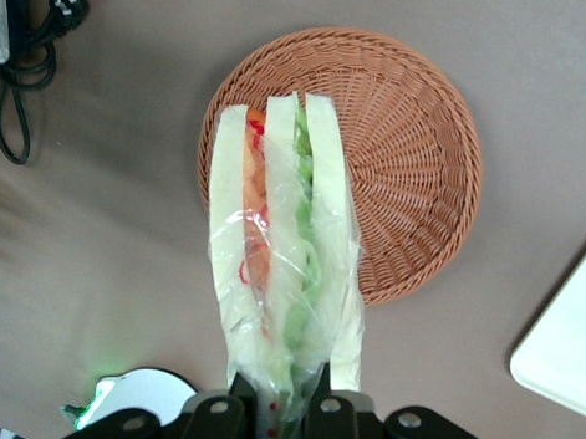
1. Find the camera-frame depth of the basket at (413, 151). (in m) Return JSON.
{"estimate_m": 0.506}
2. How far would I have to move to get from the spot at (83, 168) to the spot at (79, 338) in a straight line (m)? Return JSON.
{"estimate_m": 0.261}
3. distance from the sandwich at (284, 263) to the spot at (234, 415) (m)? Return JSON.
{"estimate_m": 0.052}
